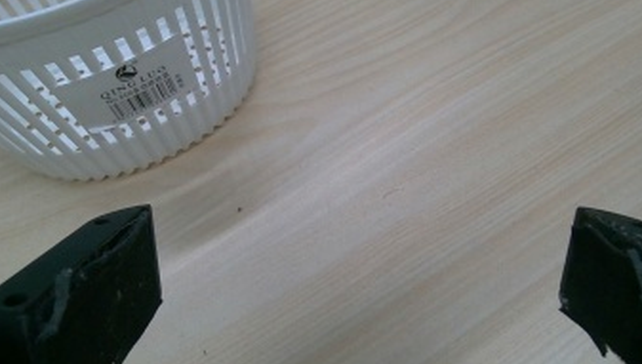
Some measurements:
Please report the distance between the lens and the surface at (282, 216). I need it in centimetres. 20.4 cm
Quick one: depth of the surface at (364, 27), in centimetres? 26.6 cm
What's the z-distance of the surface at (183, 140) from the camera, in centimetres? 20.9 cm
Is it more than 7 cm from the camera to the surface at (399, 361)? yep
